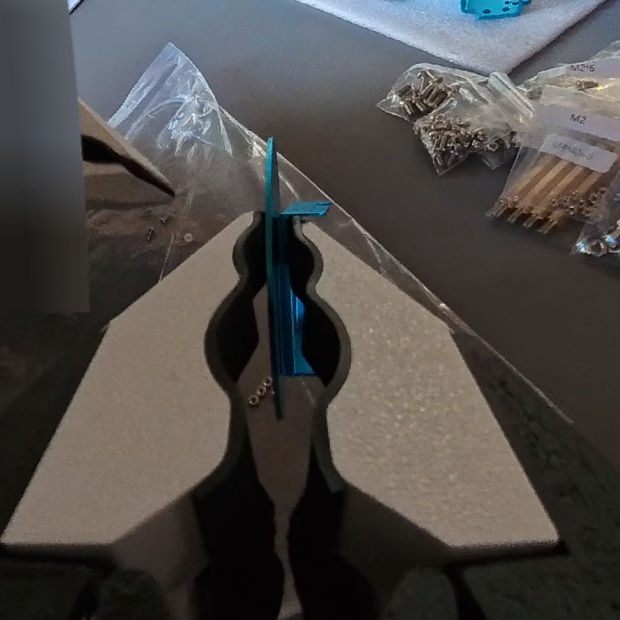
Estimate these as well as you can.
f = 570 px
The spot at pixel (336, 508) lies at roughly 7.2 cm from the camera.
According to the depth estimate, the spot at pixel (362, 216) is 25.7 cm from the camera.
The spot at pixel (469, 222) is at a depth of 24.1 cm.
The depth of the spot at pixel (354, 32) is 34.4 cm.
